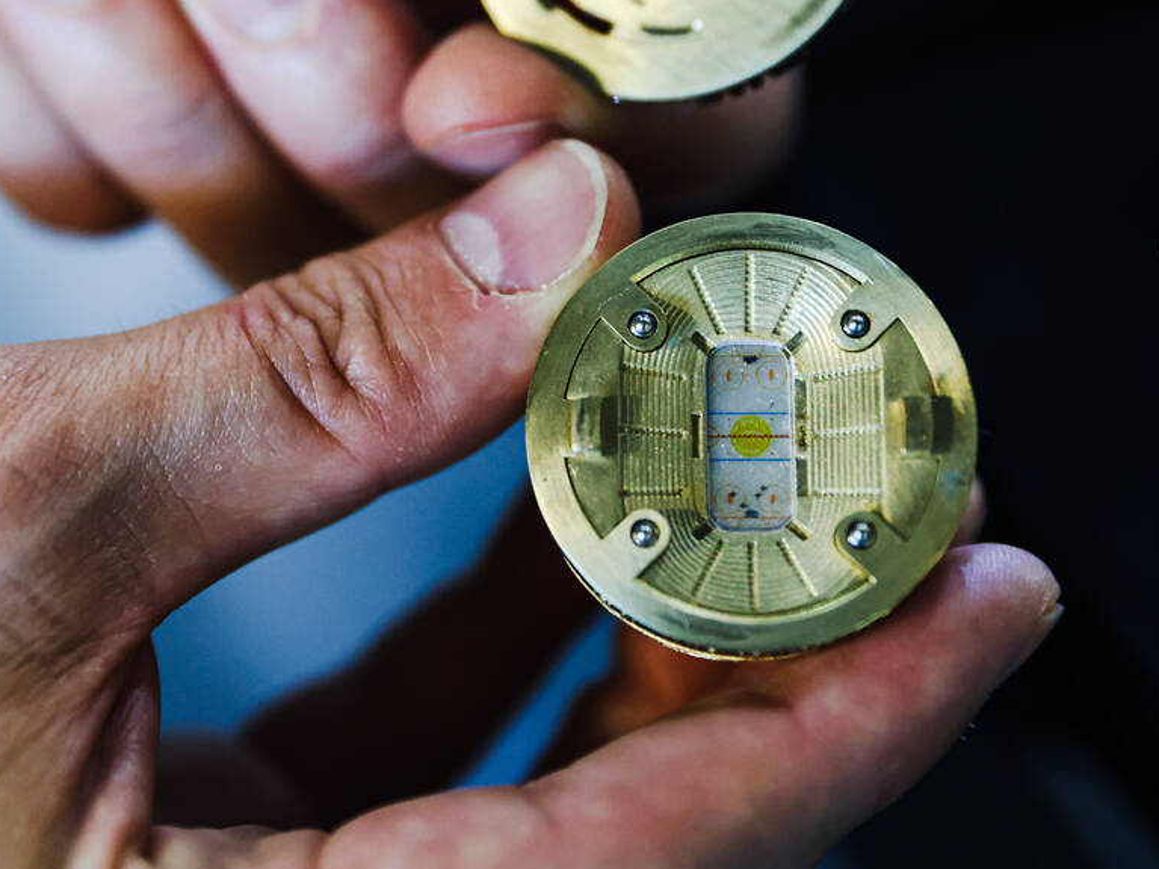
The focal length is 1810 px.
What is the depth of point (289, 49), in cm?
21.3
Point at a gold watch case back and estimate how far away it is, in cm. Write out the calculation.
Pixel: (751, 436)
Endpoints: (531, 399), (972, 467)
Apparent size = √((972 − 531)² + (467 − 399)²) = 446 px
True size ≈ 4.0 cm
Depth = focal length × true size ÷ apparent size = 1810 × 4.0 ÷ 446 = 16.2 cm
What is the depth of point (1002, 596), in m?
0.16
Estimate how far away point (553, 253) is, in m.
0.17
